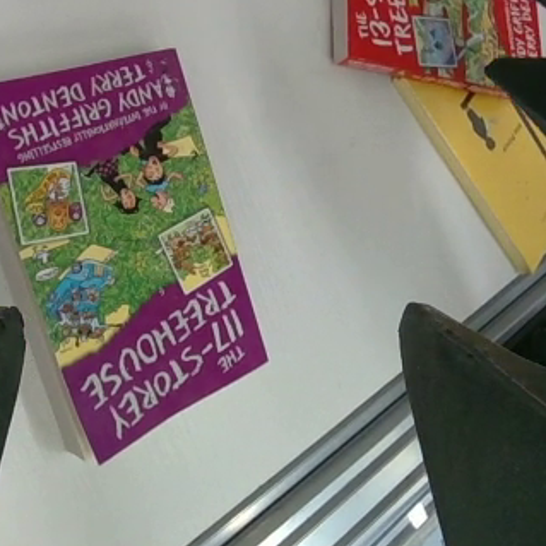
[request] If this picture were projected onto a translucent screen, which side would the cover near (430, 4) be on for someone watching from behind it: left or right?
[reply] Left.
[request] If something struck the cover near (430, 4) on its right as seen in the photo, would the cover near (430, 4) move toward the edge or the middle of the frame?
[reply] The middle.
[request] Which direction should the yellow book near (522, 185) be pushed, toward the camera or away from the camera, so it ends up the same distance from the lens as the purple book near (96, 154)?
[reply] Toward the camera.
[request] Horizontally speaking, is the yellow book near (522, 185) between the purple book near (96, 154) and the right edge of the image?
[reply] Yes.
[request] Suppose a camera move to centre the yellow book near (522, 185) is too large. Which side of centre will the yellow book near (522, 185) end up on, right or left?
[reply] Left.
